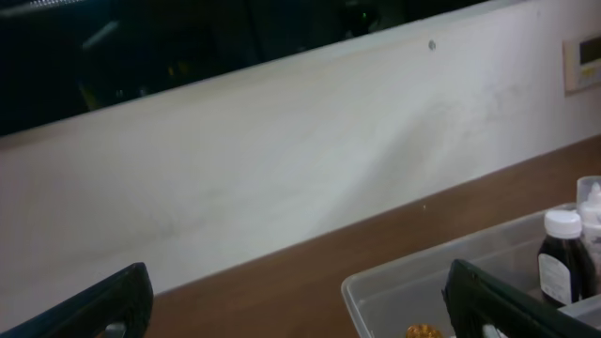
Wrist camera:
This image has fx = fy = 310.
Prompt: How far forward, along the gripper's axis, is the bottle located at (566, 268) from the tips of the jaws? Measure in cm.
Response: approx. 18.2 centimetres

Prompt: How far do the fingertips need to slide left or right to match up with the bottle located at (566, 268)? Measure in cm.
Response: 29.3 centimetres to the right

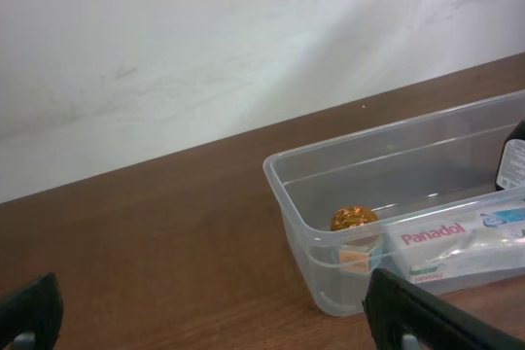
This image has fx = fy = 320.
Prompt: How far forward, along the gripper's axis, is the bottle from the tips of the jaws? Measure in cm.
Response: approx. 20.9 centimetres

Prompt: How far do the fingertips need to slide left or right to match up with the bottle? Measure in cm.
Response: 28.9 centimetres to the right

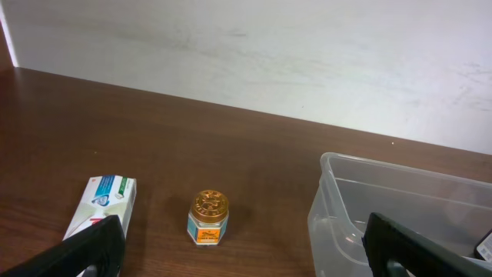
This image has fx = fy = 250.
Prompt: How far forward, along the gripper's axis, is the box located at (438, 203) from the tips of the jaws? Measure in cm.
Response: approx. 17.8 centimetres

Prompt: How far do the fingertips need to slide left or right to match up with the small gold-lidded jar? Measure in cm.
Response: 3.8 centimetres to the left

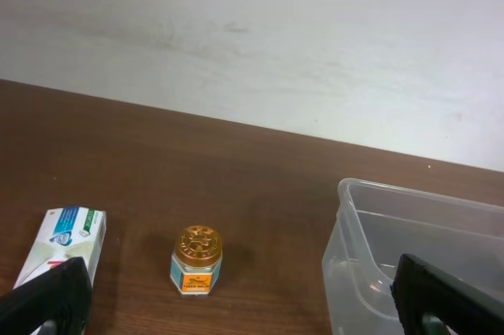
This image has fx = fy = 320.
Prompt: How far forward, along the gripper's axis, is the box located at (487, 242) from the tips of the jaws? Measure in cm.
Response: approx. 17.8 centimetres

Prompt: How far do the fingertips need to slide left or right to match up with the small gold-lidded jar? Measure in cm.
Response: 3.8 centimetres to the left

